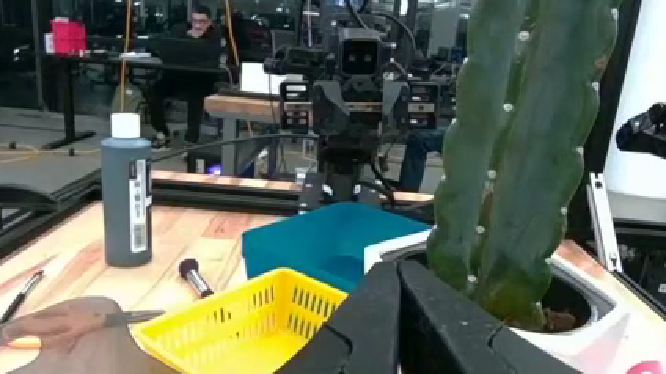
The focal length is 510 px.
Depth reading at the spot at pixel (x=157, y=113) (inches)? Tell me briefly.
Depth: 186.7 inches.

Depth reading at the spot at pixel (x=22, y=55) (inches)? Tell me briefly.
Depth: 197.1 inches.

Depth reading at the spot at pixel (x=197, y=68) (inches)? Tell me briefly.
Depth: 164.8 inches.

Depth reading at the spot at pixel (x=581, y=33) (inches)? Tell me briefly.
Depth: 8.6 inches.

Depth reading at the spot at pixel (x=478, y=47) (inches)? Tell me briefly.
Depth: 9.6 inches.

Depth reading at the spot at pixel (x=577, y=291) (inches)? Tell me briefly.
Depth: 11.2 inches.

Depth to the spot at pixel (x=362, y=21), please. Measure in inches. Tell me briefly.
It's 24.9 inches away.

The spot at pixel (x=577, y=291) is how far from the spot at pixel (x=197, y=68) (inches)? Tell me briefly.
approx 166.1 inches

